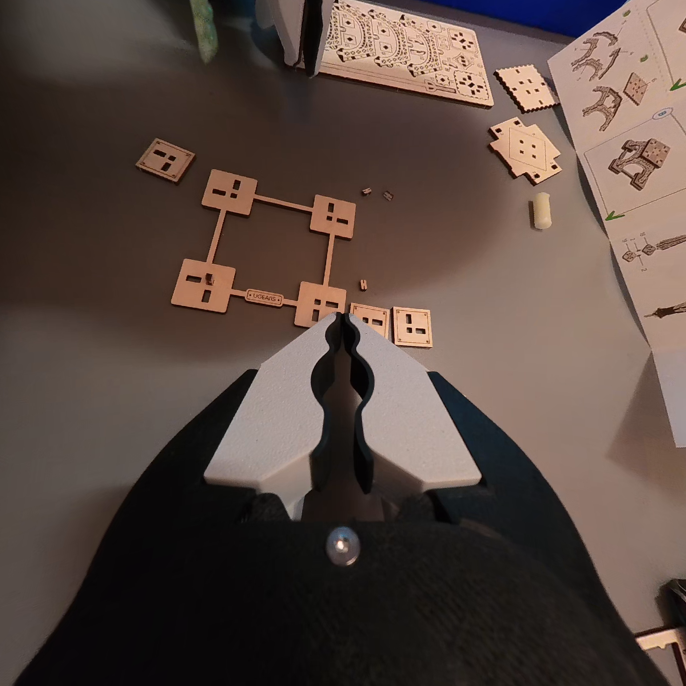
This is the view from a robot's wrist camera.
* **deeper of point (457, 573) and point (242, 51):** point (242, 51)
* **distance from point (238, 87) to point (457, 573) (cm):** 26.2
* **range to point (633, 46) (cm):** 22.2
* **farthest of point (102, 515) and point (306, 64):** point (306, 64)
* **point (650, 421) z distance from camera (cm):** 18.2
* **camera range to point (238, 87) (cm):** 18.9
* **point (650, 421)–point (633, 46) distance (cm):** 27.8
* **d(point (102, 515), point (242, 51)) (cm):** 28.0
